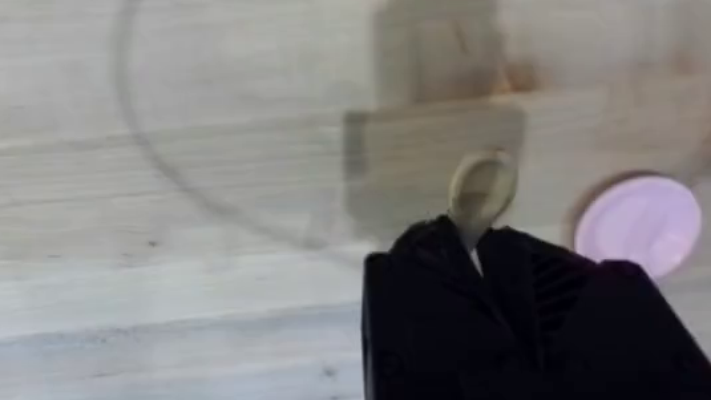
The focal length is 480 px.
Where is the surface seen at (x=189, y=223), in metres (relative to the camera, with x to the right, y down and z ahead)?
(-0.109, 0.016, 0.317)

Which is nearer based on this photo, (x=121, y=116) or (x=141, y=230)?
(x=121, y=116)

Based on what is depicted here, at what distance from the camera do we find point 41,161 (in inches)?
11.78

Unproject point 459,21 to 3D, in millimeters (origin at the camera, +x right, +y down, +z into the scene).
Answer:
(58, -100, 271)

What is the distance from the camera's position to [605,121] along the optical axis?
293 millimetres

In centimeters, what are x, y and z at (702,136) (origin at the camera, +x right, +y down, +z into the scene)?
(21.4, -3.9, 29.8)

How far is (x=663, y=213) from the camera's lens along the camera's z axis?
30.9 centimetres

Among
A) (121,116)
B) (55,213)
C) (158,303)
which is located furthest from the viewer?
(158,303)

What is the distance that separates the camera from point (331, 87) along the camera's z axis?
0.28 meters

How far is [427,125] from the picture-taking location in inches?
11.55

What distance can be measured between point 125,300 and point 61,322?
0.05 metres

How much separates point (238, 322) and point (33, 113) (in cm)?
18.6

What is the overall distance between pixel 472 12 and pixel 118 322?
31.3 centimetres

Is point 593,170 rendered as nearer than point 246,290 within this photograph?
Yes

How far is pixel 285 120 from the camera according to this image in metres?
0.29

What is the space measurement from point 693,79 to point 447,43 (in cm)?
14.8

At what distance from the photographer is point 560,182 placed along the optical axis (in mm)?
309

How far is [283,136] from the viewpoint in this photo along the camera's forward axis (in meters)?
0.29

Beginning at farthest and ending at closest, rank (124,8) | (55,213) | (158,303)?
(158,303), (55,213), (124,8)

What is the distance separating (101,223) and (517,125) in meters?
0.27

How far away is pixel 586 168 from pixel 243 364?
27.8 cm

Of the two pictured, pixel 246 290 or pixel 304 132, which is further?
pixel 246 290

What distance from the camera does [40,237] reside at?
32.0cm
